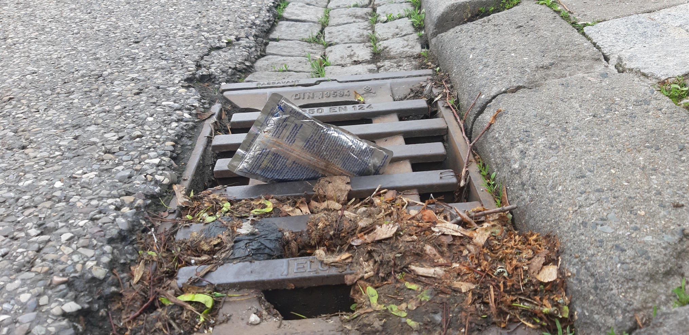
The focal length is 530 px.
### The crumpled plastic packet at (302, 148) — real length? (Unit: centimeters) Just the number.
18.2

### How much distance separates the camera from the dead brown leaf at (453, 229)? (Unit: centimeters) Just the number.
56.9

